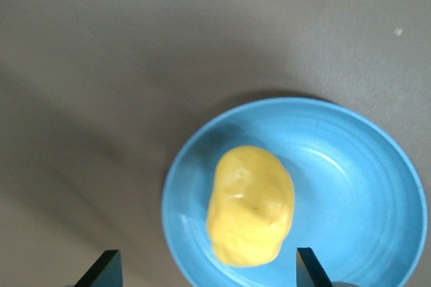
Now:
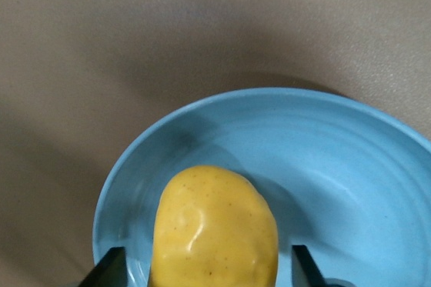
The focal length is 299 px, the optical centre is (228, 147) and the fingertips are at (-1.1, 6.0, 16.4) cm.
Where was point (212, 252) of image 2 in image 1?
[257, 196]
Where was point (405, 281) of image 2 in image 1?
[373, 225]
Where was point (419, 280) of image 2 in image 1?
[381, 224]
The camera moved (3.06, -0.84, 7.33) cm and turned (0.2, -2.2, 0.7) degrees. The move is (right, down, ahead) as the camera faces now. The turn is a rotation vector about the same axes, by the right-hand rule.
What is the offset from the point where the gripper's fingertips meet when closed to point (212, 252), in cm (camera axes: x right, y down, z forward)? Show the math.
In image 1: (257, 196)
Lens distortion: small
With the camera's turn undone = (257, 196) rotated by (-0.2, 2.2, -0.7) degrees = (269, 197)
Shift in x = 269 − 212 = 57 px
Pixels from centre = 269 − 228 = 41 px
Depth = (focal length × move right − pixels from centre × move ahead) / shift = (299 × 3.06 − 41 × 7.33) / 57 = (914.94 − 300.53) / 57 = 614.41 / 57 = 10.8 cm
Right of the camera = (x − centre x) × depth / focal length = (212 − 228) × 10.8 / 299 = -0.6 cm
Down from the camera = (y − centre y) × depth / focal length = (252 − 147) × 10.8 / 299 = 3.8 cm
Offset = (right, down, depth) − fingertips = (-0.6, 3.8, 10.8) − (-1.1, 6.0, 16.4) = (0.5, -2.2, -5.6) cm
Between the fingers? no
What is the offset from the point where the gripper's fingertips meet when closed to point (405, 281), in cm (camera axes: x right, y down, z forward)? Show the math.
In image 1: (373, 225)
Lens distortion: small
With the camera's turn undone = (373, 225) rotated by (-0.2, 2.2, -0.7) degrees = (389, 226)
Shift in y = 226 − 281 = -55 px
Pixels from centre = 226 − 147 = 79 px
Depth = (focal length × move down − pixels from centre × move ahead) / shift = (299 × (-0.84) − 79 × 7.33) / (-55) = (-251.16 − 579.07) / (-55) = -830.23 / (-55) = 15.1 cm
Right of the camera ≈ 9.1 cm
Down from the camera ≈ 6.9 cm
Offset = (right, down, depth) − fingertips = (9.1, 6.9, 15.1) − (-1.1, 6.0, 16.4) = (10.2, 0.9, -1.3) cm
Between the fingers? no
